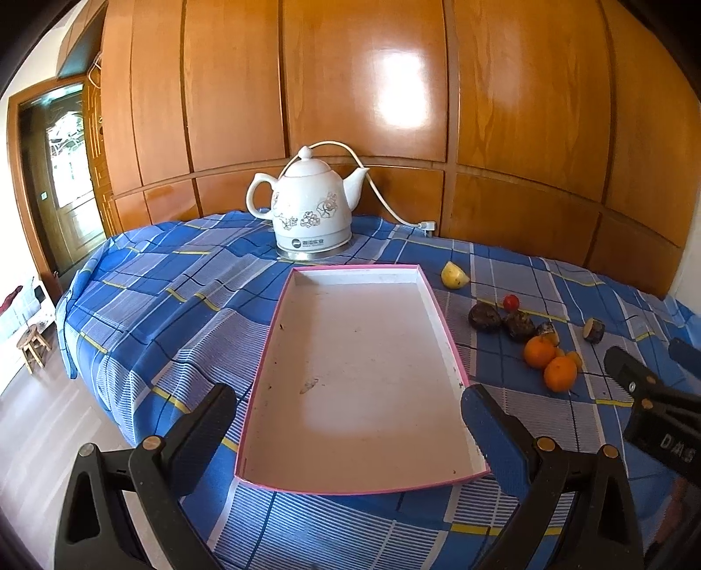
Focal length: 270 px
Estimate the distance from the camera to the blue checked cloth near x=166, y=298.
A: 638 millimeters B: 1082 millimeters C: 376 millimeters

C

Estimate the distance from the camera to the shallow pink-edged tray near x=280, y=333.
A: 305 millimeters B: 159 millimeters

A

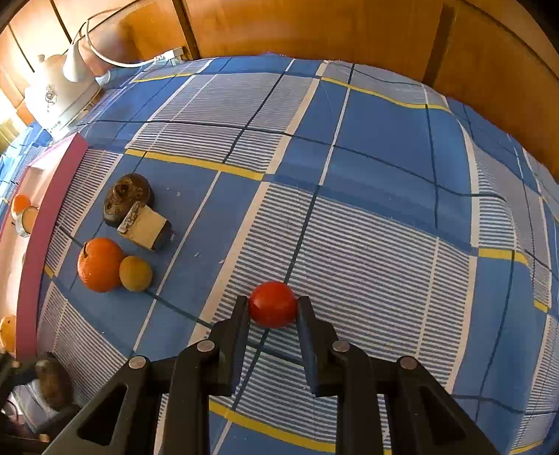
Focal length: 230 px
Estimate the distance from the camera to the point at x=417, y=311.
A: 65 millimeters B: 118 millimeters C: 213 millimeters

B

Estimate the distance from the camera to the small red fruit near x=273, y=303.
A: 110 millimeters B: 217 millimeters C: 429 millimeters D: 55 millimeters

A

